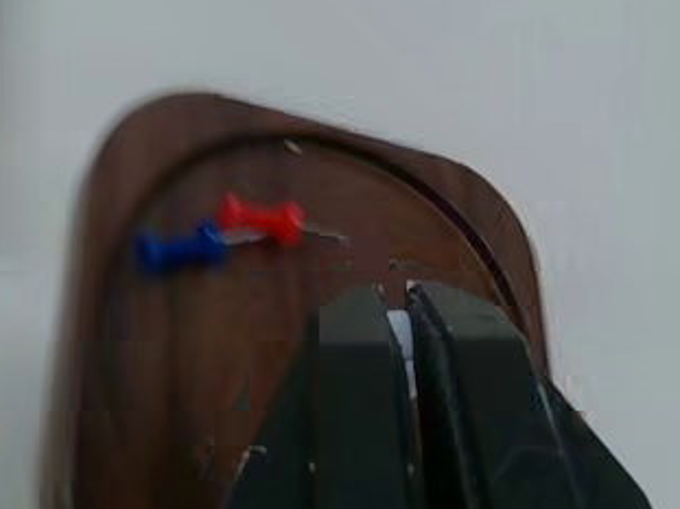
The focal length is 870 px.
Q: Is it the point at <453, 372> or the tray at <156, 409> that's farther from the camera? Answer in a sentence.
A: For the point at <453, 372> versus the tray at <156, 409>, the deeper object is the tray at <156, 409>.
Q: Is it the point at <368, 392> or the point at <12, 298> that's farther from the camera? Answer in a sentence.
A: For the point at <368, 392> versus the point at <12, 298>, the deeper object is the point at <12, 298>.
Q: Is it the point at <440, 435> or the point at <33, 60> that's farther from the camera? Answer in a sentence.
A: For the point at <440, 435> versus the point at <33, 60>, the deeper object is the point at <33, 60>.
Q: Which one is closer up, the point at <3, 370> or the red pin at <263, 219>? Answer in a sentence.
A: Between the point at <3, 370> and the red pin at <263, 219>, the one more in the foreground is the point at <3, 370>.
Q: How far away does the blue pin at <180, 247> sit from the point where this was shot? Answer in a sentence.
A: The blue pin at <180, 247> lies at roughly 5.6 in from the camera.
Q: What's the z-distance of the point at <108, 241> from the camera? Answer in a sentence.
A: From where the picture was taken, the point at <108, 241> is about 5.3 in away.
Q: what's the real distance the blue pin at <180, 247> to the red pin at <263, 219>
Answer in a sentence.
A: The direct distance between the blue pin at <180, 247> and the red pin at <263, 219> works out to 0.7 in.
